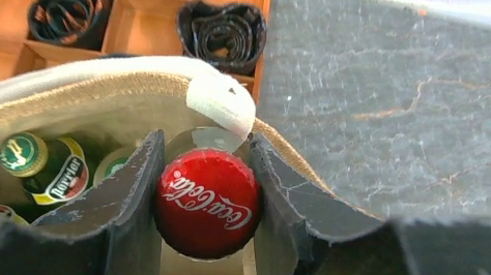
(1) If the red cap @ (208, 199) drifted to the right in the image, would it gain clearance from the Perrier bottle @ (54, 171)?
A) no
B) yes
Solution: B) yes
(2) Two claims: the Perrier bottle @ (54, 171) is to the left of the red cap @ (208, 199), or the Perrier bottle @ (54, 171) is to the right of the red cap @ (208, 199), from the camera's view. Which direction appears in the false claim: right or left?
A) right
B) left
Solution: A) right
